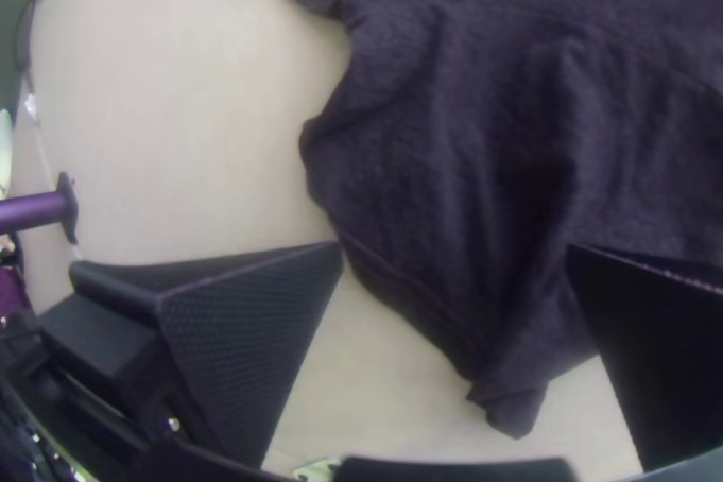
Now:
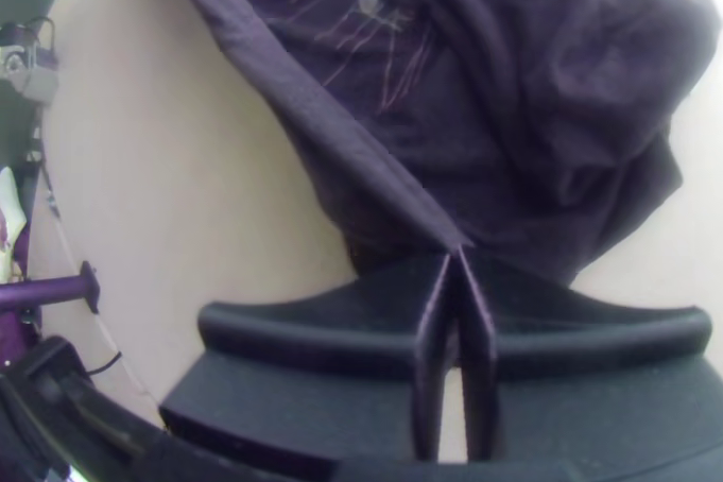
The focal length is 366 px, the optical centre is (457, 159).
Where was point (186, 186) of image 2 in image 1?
[218, 22]
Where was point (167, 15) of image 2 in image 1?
out of view
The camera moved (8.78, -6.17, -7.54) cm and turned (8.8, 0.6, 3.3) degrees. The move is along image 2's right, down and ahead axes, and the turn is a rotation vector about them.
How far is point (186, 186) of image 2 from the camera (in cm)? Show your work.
In image 1: (218, 22)
Lens distortion: too large to triangulate
Depth by eye ≈ 23.3 cm
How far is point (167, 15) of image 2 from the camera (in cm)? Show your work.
In image 1: out of view, so can't triangulate
Depth by eye ≈ 25.3 cm
